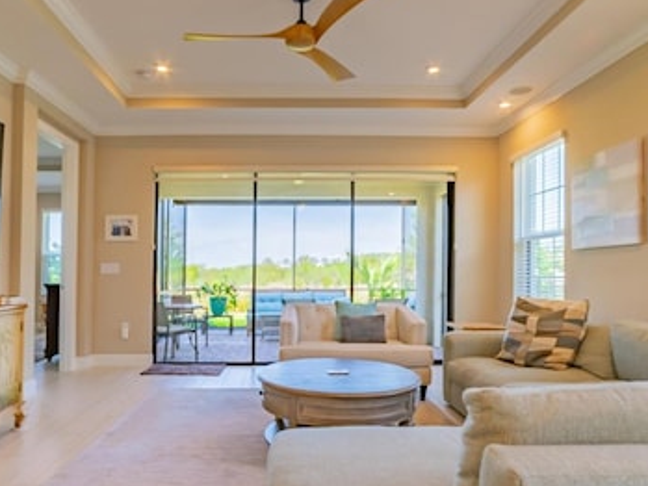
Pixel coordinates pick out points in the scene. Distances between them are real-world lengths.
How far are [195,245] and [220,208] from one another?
1.84 ft

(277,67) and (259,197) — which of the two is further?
(259,197)

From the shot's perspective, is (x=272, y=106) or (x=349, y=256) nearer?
(x=272, y=106)

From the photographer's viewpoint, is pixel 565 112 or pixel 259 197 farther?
pixel 259 197

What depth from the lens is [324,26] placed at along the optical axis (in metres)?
3.06

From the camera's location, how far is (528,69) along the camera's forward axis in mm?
4390

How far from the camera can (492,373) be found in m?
3.49

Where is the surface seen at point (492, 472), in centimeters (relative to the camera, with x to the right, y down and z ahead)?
(34, 47, 114)

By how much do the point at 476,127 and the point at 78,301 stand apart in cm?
489

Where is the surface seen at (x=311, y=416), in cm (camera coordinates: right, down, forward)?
(-9, 100, 303)

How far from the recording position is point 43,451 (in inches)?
118

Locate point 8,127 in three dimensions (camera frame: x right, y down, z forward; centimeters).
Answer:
(-257, -95, 392)

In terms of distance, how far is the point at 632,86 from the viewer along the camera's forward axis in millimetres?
3854

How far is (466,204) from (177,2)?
404 centimetres

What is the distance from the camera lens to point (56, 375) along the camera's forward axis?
510 cm

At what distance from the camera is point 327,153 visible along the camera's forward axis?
6083mm

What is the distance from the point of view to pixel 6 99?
12.8 feet

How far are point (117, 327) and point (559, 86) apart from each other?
5090 millimetres

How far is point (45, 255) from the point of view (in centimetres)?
855

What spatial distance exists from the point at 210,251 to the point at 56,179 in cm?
369

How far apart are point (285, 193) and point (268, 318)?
1.54 meters

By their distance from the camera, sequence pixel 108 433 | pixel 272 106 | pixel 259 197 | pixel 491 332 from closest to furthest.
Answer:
pixel 108 433
pixel 491 332
pixel 272 106
pixel 259 197

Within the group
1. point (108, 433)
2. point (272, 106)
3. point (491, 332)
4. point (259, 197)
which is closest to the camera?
point (108, 433)
